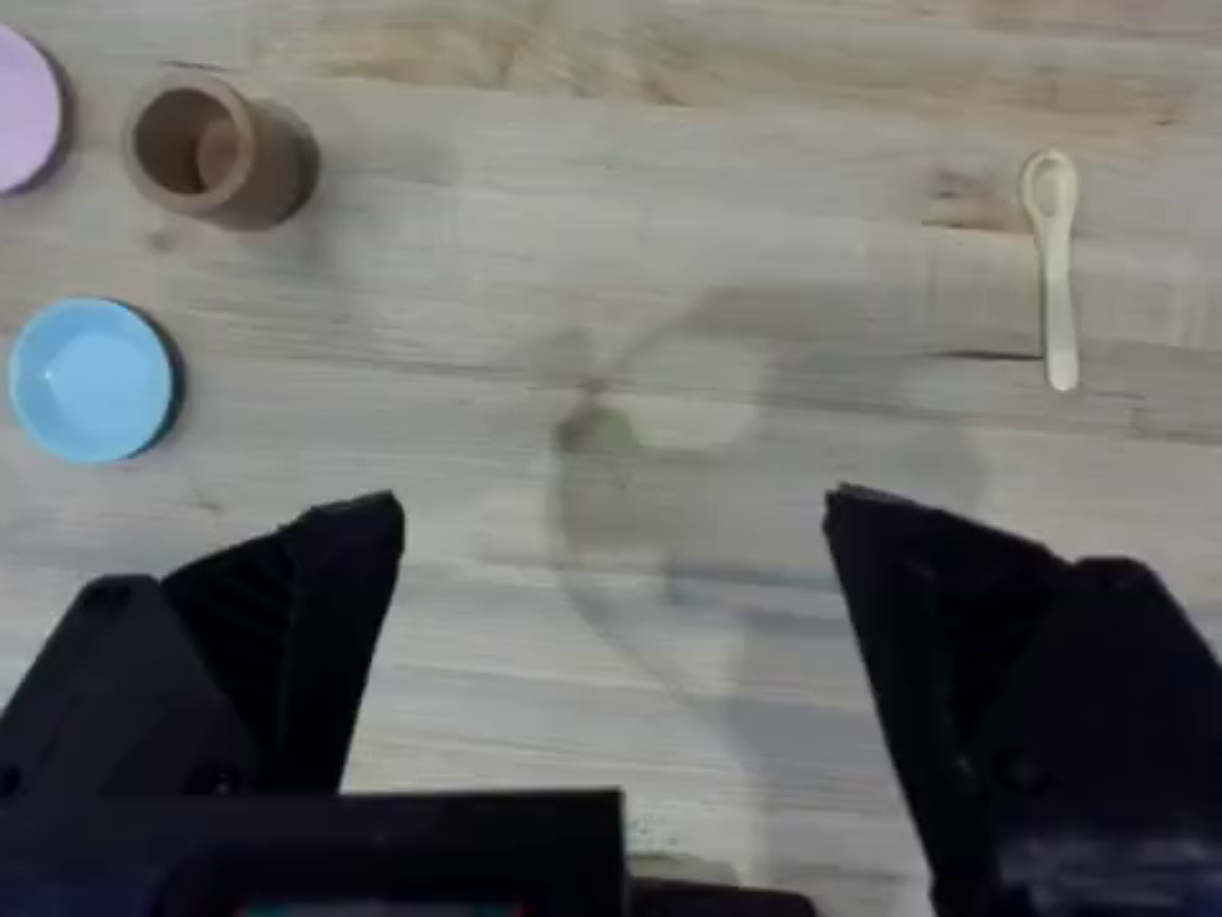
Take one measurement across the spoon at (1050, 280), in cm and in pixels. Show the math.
Actual size ≈ 10.9 cm
Endpoints: (1050, 151), (1050, 383)
Apparent size = 383 − 151 = 232 px
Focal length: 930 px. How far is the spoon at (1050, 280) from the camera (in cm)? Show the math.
Depth = focal length × actual size ÷ apparent size = 930 × 10.9 ÷ 232 = 43.7 cm
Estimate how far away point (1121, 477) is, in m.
0.449
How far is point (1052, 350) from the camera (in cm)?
44.1
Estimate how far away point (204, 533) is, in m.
0.461
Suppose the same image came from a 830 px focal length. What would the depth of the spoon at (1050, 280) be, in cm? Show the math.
Depth = focal length × actual size ÷ apparent size = 830 × 10.9 ÷ 232 = 39.0 cm
